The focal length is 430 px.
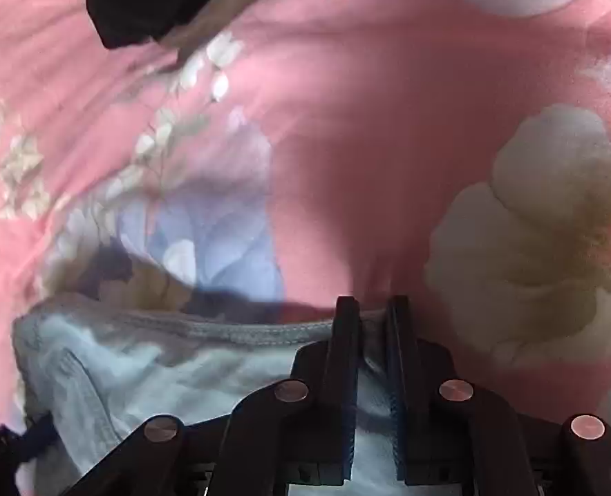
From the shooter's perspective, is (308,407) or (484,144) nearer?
(308,407)

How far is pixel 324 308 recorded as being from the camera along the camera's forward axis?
0.407 feet

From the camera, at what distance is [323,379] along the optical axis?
0.281 ft

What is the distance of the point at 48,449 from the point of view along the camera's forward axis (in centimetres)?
19.2

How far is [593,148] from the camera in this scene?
0.303 feet

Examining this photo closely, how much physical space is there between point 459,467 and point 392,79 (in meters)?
0.116

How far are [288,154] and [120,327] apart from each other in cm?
9.5

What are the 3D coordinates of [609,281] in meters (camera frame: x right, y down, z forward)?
(0.071, 0.010, 0.082)

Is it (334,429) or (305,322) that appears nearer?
(334,429)

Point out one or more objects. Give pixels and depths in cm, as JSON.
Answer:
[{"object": "pants", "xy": [134, 363], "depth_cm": 15.0}]

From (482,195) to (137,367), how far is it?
133 mm

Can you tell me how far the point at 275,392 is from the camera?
8.2 cm

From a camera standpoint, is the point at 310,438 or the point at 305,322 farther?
the point at 305,322

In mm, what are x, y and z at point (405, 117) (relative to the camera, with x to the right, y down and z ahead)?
(30, -40, 125)

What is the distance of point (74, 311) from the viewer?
0.172 m

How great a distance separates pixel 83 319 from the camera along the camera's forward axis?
0.168 m

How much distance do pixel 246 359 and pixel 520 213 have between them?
8.9cm

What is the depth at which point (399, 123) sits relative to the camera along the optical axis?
12.5cm
